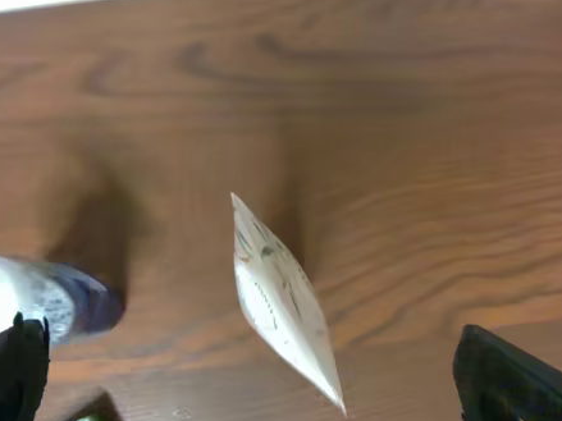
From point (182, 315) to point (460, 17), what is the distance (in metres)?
0.37

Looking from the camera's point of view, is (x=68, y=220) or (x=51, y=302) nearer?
(x=51, y=302)

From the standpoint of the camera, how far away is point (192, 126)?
0.36m

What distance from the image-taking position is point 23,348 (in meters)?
0.08

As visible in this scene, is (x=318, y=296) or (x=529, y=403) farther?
(x=318, y=296)

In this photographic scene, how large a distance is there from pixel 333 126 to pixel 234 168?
9.5cm

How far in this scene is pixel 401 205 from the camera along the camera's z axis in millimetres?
360

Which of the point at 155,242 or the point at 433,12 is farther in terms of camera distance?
the point at 433,12

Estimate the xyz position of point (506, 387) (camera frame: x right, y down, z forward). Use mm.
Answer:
(42, 33, 81)

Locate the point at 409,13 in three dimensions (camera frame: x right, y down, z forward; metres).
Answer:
(0.121, -0.187, 0.399)

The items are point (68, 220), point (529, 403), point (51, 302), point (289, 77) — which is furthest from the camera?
point (289, 77)

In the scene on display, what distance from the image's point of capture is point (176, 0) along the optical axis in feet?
1.28

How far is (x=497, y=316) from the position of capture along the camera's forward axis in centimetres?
34.4

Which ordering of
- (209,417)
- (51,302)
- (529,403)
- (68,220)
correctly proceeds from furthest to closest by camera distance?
(68,220), (209,417), (51,302), (529,403)

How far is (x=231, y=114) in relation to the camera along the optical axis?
369 millimetres

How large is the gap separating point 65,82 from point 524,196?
41.9 cm

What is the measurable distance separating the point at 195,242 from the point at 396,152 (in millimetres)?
190

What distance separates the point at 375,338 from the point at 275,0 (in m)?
0.32

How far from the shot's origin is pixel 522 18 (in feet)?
1.32

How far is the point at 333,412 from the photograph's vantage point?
0.32 meters

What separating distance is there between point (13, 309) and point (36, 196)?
0.16 m

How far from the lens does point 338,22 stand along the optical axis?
0.39 meters

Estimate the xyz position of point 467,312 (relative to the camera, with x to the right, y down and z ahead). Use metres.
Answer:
(0.148, 0.082, 0.344)
